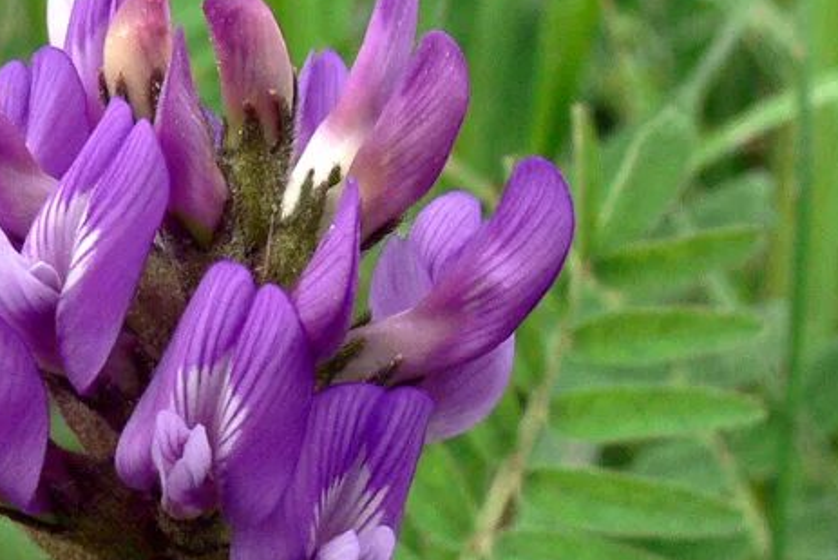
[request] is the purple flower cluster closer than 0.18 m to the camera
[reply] yep
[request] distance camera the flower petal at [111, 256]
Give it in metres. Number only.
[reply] 0.120
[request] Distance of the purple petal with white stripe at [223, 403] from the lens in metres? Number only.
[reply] 0.121
